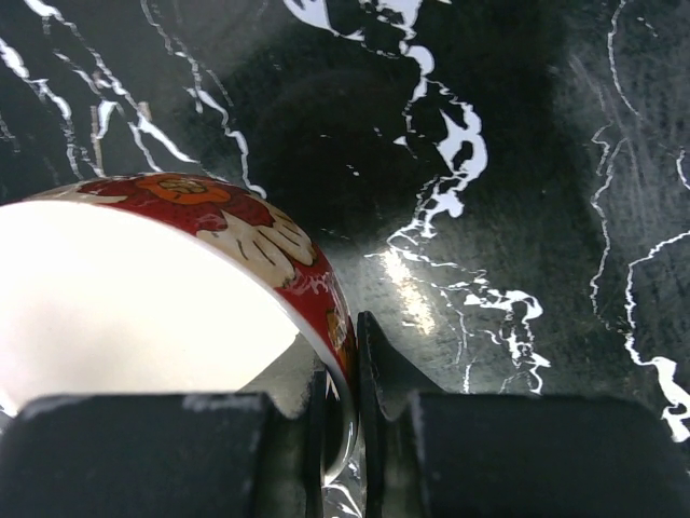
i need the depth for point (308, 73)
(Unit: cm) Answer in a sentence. Relative to the camera, point (308, 73) sits at a depth of 15.3 cm.
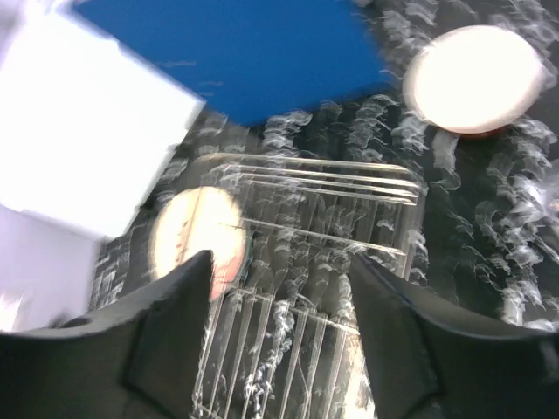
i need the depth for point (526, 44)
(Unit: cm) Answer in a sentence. Relative to the camera, point (526, 44) sits at a depth of 34.7 cm.
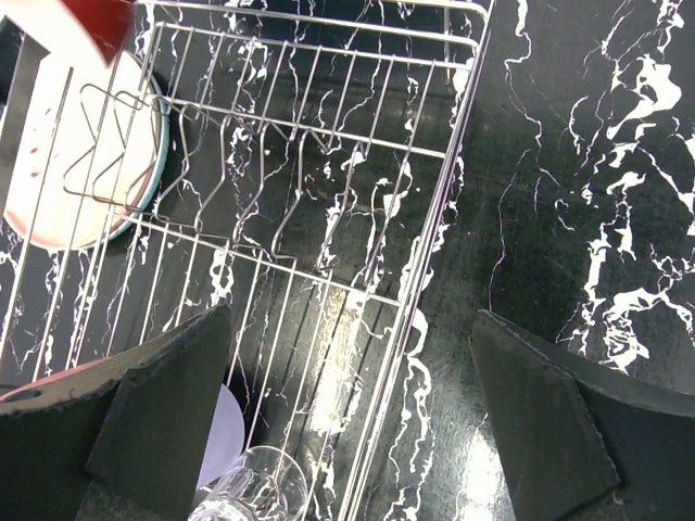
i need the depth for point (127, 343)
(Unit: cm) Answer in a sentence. Relative to the camera, point (127, 343) sits at a depth of 39.7 cm.
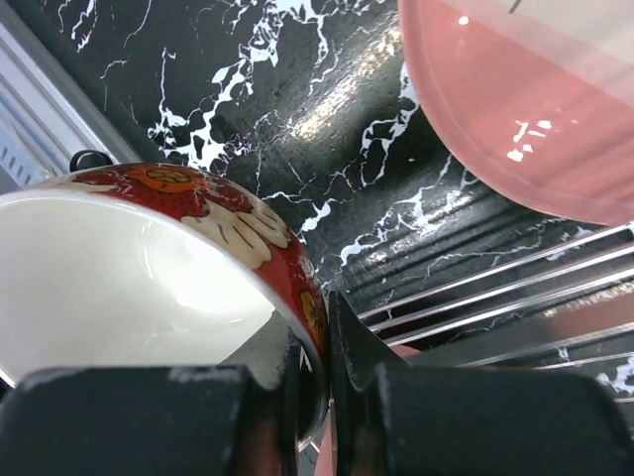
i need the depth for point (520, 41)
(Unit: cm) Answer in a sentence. Relative to the camera, point (520, 41) sits at a depth of 17.2 cm.
